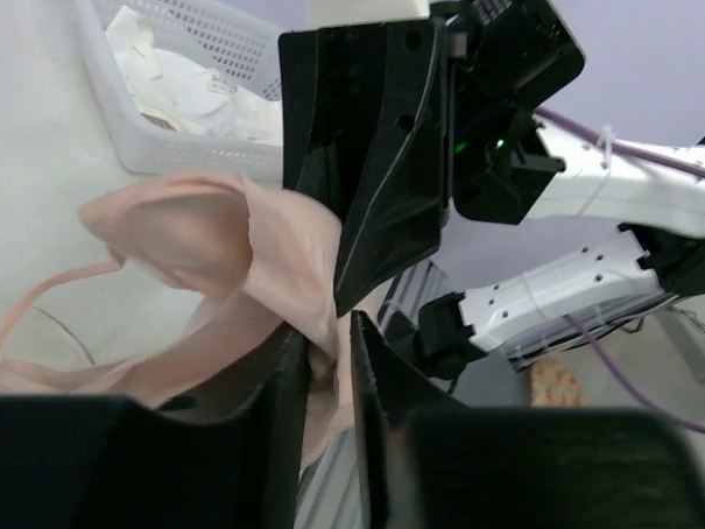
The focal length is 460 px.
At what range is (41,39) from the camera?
521mm

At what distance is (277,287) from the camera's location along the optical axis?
0.137m

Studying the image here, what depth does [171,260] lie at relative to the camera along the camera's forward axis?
14.3 cm

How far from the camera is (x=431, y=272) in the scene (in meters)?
0.858

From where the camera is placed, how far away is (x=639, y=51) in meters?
0.575

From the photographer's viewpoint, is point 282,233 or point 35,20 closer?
point 282,233

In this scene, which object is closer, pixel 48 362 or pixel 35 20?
pixel 48 362

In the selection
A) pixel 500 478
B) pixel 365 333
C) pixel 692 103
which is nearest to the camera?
pixel 500 478

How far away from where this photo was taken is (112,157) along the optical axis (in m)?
0.504

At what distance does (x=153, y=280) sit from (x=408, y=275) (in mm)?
449

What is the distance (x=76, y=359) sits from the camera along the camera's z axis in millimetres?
378

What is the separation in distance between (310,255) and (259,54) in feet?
2.221

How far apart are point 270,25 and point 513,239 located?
528mm

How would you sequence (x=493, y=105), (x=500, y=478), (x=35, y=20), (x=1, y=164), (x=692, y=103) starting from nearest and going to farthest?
(x=500, y=478), (x=493, y=105), (x=1, y=164), (x=35, y=20), (x=692, y=103)

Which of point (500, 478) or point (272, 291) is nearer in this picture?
point (500, 478)

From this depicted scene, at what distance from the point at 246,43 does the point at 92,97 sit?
0.259m

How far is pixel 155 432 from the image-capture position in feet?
0.125

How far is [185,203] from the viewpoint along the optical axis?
128 mm

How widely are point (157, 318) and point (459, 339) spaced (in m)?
0.326

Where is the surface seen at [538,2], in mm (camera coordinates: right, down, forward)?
(95, -134, 231)

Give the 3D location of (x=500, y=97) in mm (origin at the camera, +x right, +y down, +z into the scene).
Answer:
(86, -98, 266)

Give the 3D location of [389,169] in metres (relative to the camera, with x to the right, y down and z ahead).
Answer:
(0.014, -0.037, 0.178)

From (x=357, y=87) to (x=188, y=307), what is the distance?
0.344m
